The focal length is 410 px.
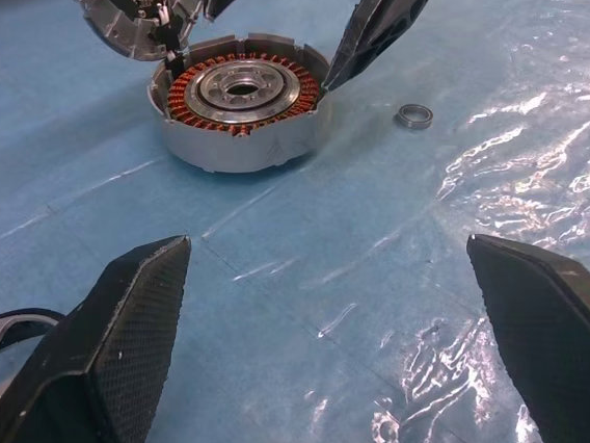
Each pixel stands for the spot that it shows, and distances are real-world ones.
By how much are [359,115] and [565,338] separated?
0.573 ft

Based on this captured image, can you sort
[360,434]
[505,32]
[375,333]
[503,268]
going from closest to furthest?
1. [503,268]
2. [360,434]
3. [375,333]
4. [505,32]

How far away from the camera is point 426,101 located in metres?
0.23

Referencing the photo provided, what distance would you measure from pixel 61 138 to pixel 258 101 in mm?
108

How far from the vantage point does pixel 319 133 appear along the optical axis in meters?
0.20

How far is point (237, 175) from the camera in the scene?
0.657ft

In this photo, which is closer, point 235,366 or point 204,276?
point 235,366

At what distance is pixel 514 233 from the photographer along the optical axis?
0.570 ft

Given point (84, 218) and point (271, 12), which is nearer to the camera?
point (84, 218)

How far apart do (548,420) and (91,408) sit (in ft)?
0.25

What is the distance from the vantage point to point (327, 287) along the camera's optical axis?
157mm

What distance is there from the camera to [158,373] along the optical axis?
3.25 inches

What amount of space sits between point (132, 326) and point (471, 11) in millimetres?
337

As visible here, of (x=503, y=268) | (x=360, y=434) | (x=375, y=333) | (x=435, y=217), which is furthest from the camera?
(x=435, y=217)

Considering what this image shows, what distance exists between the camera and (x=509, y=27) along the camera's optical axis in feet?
0.96

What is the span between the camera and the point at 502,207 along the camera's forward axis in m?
0.18

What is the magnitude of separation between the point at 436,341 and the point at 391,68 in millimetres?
179

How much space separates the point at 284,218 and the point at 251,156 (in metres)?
0.03

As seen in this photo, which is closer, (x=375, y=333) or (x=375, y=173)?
(x=375, y=333)

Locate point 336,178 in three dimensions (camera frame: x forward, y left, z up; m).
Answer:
(0.196, -0.019, 0.020)

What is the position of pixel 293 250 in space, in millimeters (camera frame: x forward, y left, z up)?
(168, 1, -12)

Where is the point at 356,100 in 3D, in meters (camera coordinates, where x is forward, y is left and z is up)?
(0.236, -0.035, 0.069)

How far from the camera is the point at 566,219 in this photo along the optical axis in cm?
17.6
